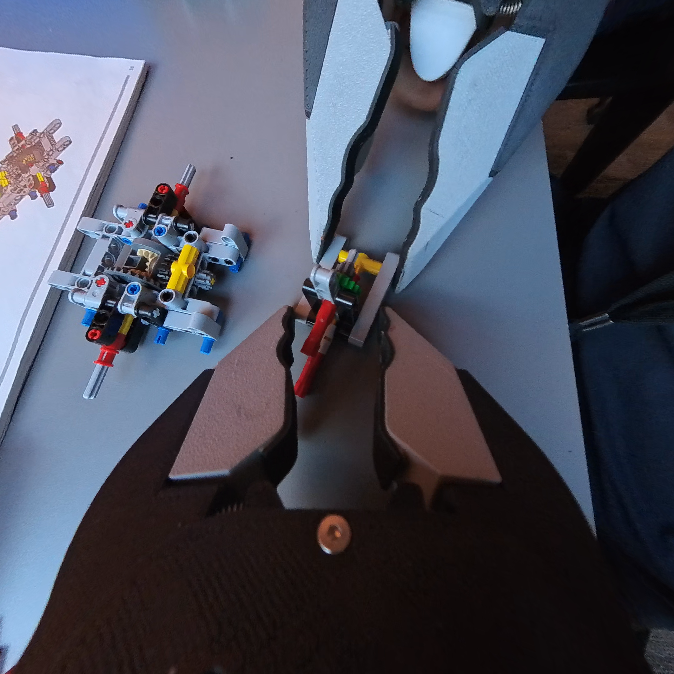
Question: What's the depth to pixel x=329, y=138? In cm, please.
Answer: 12.1 cm

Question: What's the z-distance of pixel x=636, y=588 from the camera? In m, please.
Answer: 0.206 m

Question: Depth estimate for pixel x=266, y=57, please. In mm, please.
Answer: 198 mm

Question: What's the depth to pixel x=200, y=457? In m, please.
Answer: 0.066 m

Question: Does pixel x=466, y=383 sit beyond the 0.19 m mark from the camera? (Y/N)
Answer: N

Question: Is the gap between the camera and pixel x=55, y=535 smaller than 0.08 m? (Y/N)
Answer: N

